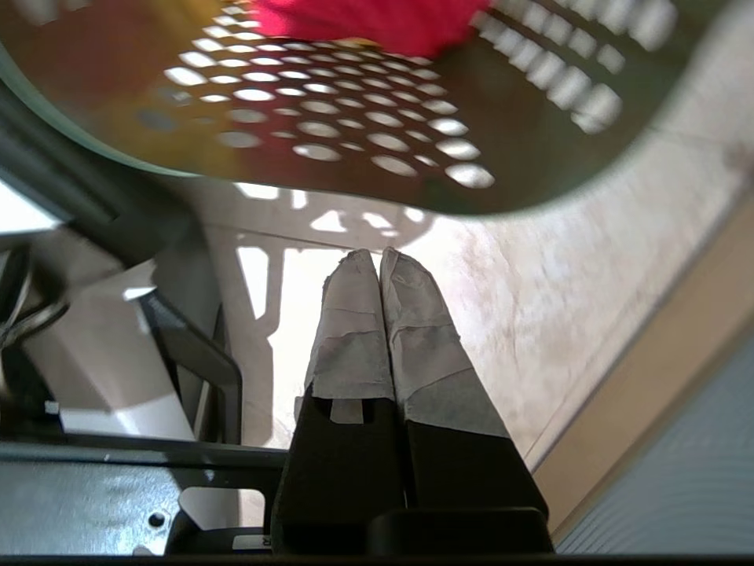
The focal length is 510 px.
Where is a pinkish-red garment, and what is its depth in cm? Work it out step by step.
Position in the image: (415, 26)
Edge pixels: (258, 28), (470, 28)
Size in the image = 470 − 258 = 212 px
Actual size ≈ 15.7 cm
Distance = focal length × actual size / size in the image = 510 × 15.7 / 212 = 37.8 cm
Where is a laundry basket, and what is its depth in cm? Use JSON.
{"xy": [475, 132], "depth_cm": 29.8}
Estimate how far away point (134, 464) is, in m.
0.199
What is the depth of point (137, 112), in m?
0.241
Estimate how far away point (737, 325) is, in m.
0.550
